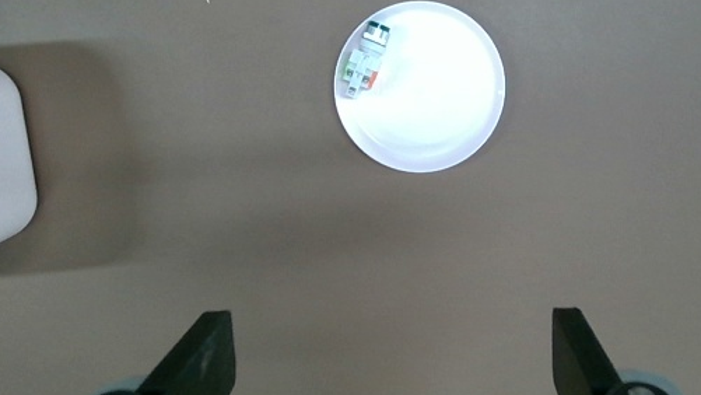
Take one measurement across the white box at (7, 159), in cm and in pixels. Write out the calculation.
Physical size ≈ 17.5 cm
Edge pixels: (7, 74), (7, 238)
Size in the image = 238 - 74 = 164 px
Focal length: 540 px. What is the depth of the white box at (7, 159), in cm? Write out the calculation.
Distance = focal length × physical size / size in the image = 540 × 17.5 / 164 = 57.6 cm
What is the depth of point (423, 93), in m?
0.602
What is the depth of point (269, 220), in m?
0.619
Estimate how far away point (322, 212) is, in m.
0.618
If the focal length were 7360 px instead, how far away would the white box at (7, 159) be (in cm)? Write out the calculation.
Distance = focal length × physical size / size in the image = 7360 × 17.5 / 164 = 785.4 cm
